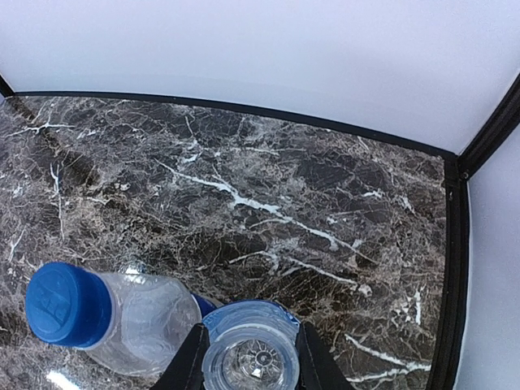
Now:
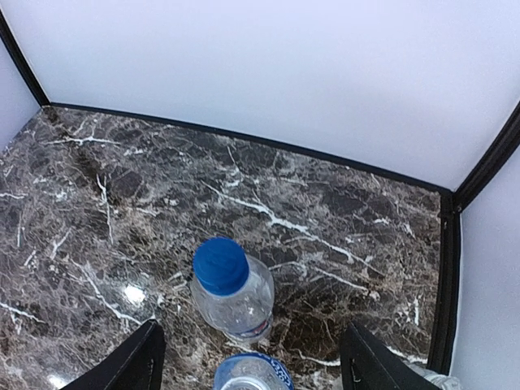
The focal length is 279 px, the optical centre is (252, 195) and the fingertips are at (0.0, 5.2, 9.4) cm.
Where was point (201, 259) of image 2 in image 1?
[32, 299]
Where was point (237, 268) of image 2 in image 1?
[69, 317]
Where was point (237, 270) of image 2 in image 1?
[69, 321]
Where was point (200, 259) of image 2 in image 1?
[31, 298]
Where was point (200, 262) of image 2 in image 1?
[30, 303]
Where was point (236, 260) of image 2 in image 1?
[67, 304]
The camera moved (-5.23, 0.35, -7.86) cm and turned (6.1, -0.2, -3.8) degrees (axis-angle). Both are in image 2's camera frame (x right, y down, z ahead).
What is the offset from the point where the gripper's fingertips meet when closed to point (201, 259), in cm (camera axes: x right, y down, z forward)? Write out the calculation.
In image 1: (32, 299)
Lens distortion: too large to triangulate
Depth by eye ≈ 14.8 cm
Right of the camera = (x - centre x) · depth / focal length = (201 - 252) · 14.8 / 279 = -2.7 cm
Down from the camera = (y - centre y) · depth / focal length = (259 - 195) · 14.8 / 279 = 3.4 cm
From the fingertips = (right, down, depth) - fingertips = (-2.7, 3.4, 14.8) - (0.0, 5.2, 9.4) = (-2.7, -1.8, 5.4) cm
Is that point where the fingertips would close? no
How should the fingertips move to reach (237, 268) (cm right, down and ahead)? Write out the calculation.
In image 1: (69, 317)
Lens distortion: too large to triangulate
Depth by eye ≈ 14.6 cm
Right of the camera = (x - centre x) · depth / focal length = (237 - 252) · 14.6 / 279 = -0.8 cm
Down from the camera = (y - centre y) · depth / focal length = (268 - 195) · 14.6 / 279 = 3.8 cm
From the fingertips = (right, down, depth) - fingertips = (-0.8, 3.8, 14.6) - (0.0, 5.2, 9.4) = (-0.8, -1.4, 5.2) cm
Is that point where the fingertips would close? no
